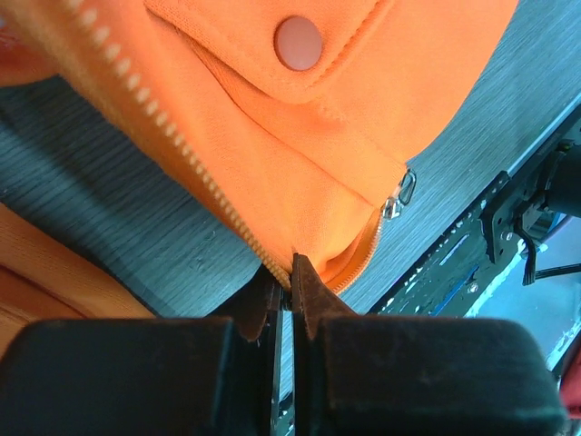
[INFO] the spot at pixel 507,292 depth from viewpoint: 15.3 inches
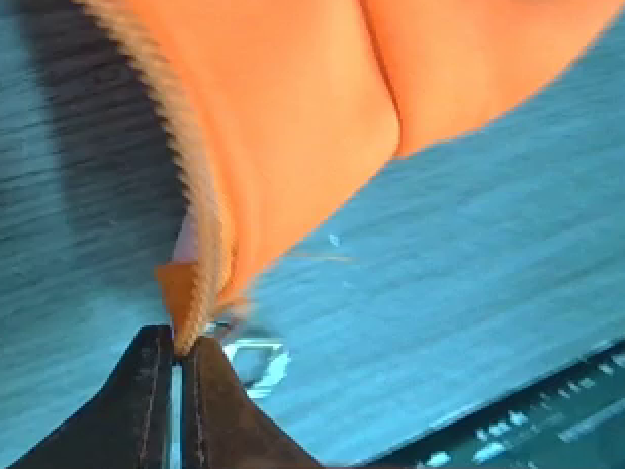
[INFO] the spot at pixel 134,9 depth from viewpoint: 5.0 inches
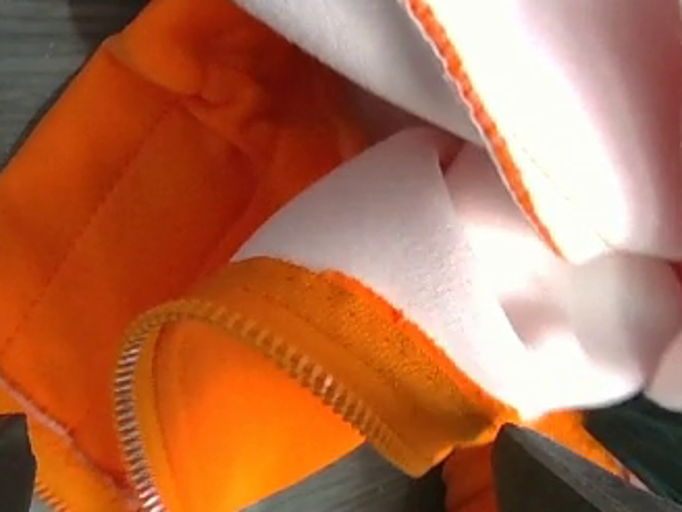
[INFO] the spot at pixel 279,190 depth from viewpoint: 7.7 inches
